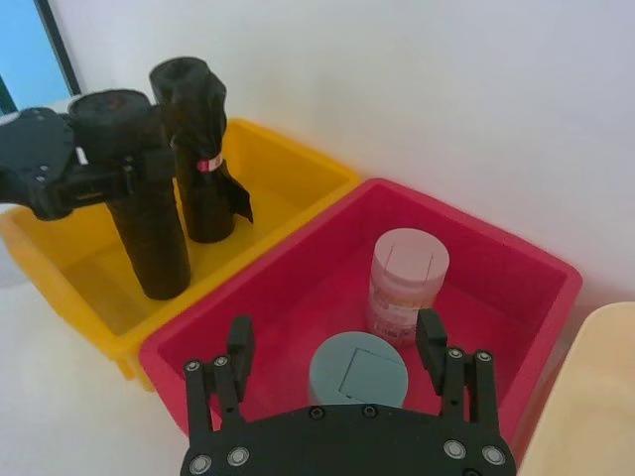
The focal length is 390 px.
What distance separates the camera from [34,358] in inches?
11.09

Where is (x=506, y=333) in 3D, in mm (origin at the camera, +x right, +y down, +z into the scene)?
(147, 75, 304)

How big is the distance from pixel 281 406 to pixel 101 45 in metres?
0.600

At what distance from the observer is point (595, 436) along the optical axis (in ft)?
0.823

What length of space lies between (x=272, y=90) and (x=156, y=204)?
0.199 meters

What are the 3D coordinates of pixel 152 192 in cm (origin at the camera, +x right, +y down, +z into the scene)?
(-10.8, -2.9, 25.2)

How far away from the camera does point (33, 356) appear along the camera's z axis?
0.283 m

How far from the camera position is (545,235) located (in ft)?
0.941

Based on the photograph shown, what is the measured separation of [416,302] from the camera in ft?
0.840

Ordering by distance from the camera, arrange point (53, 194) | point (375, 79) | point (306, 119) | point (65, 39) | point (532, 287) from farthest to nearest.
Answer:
point (65, 39)
point (306, 119)
point (375, 79)
point (532, 287)
point (53, 194)

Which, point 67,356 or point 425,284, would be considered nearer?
point 425,284

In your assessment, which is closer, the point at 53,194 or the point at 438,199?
the point at 53,194

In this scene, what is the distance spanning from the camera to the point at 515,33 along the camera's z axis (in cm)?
23.7

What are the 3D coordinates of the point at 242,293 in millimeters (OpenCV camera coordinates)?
(-50, 36, 255)

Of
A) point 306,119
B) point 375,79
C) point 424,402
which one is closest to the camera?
point 424,402

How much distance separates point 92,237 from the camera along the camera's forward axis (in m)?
0.346

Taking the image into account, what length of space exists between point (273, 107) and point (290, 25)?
8.6 cm

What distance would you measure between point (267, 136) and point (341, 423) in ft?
1.091

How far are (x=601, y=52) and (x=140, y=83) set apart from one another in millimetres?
558

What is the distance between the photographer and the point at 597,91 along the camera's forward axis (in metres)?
0.225

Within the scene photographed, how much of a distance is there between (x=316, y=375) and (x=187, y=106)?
20.2 centimetres

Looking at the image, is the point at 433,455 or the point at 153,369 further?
the point at 153,369

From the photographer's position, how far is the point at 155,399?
263mm
